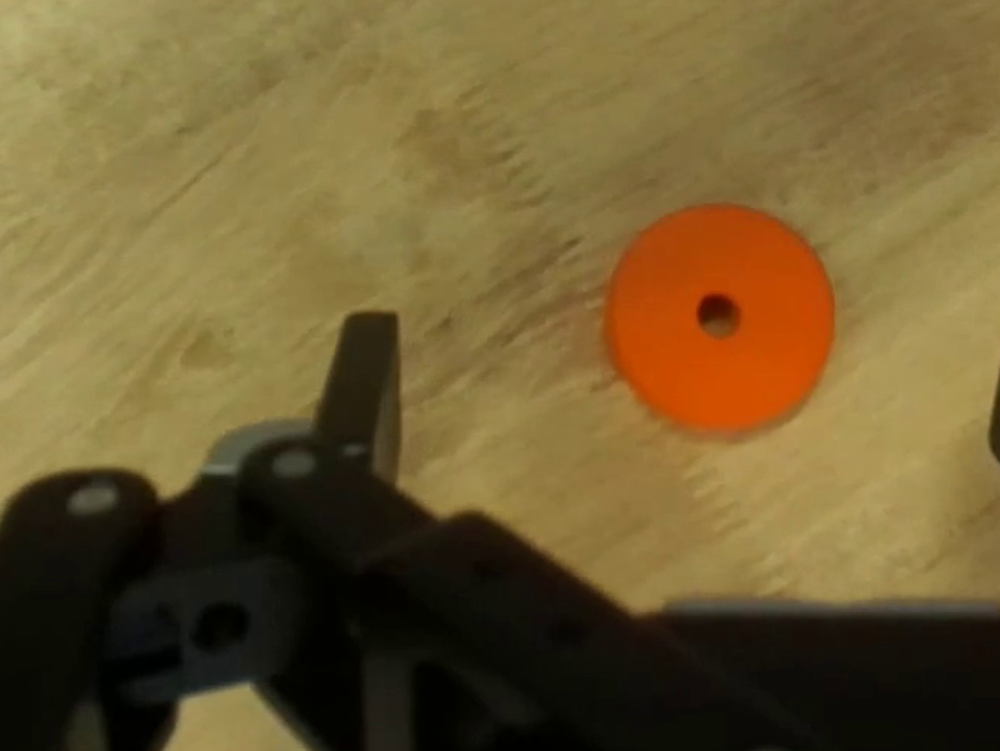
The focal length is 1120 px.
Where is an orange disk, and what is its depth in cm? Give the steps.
Pixel: (719, 370)
Opposite edges: (601, 319), (835, 319)
Size in pixels = 835 - 601 = 234 px
Physical size ≈ 3.9 cm
Distance = focal length × physical size / size in pixels = 1120 × 3.9 / 234 = 18.7 cm
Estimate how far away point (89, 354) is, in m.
0.20
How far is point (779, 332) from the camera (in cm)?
18.6
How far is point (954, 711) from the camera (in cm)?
8.5
